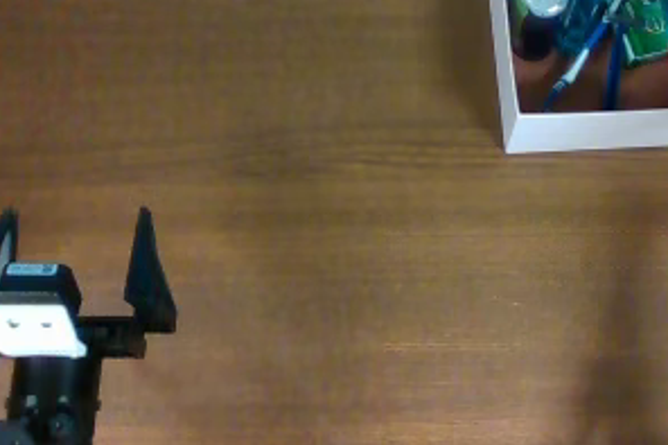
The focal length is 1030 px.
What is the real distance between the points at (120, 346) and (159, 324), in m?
0.04
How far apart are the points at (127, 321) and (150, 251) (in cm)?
5.1
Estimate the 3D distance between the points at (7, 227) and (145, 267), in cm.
11.9
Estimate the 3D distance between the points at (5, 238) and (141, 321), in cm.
12.2
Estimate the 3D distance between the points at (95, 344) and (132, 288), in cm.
4.2
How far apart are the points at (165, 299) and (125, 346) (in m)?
0.06
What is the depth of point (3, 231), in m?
0.73
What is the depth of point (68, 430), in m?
0.66
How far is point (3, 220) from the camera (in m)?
0.73
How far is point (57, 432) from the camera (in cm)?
65.8
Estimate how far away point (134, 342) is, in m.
0.71
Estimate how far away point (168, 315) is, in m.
0.72
